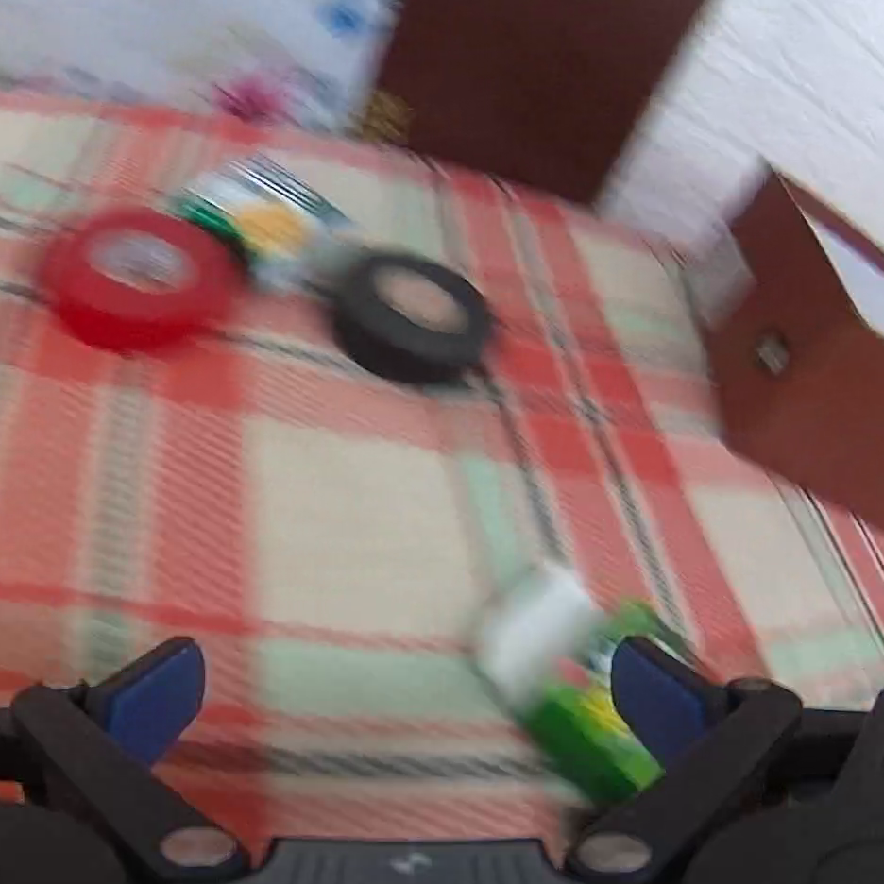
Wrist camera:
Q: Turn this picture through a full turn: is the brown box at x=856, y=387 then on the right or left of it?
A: right
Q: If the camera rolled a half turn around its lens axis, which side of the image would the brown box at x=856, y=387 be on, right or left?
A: left
